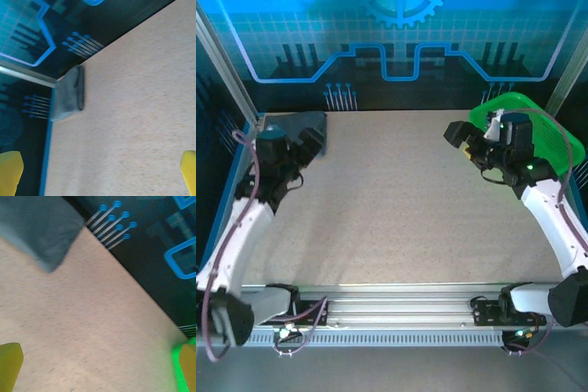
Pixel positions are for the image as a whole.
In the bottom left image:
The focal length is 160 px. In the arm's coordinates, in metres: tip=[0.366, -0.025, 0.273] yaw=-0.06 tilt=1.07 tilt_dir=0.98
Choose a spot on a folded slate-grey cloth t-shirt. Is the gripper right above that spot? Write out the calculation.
Folded slate-grey cloth t-shirt: at (25, 224)
Going straight down, the gripper lands at: (0, 355)
Offset right in the picture ≈ -0.017 m (measured parallel to the ground, though from here the point appears right of the landing spot)
Offset up in the picture ≈ 0.254 m
Picture right, in the arm's axes = (cos(yaw), sin(yaw)) = (cos(-0.06), sin(-0.06)) = (0.998, -0.060)
Picture up, in the arm's axes = (-sin(yaw), cos(yaw)) = (0.060, 0.998)
Move = offset right × picture right + offset up × picture up = -0.017 × (0.998, -0.060) + 0.254 × (0.060, 0.998) = (-0.002, 0.255) m
Goal = tip + move = (0.366, -0.025) + (-0.002, 0.255) = (0.364, 0.230) m
Length of the move = √((-0.002)² + 0.255²) = 0.255 m
Lined up (within 0.02 m)? 0.255 ≥ 0.02, so no
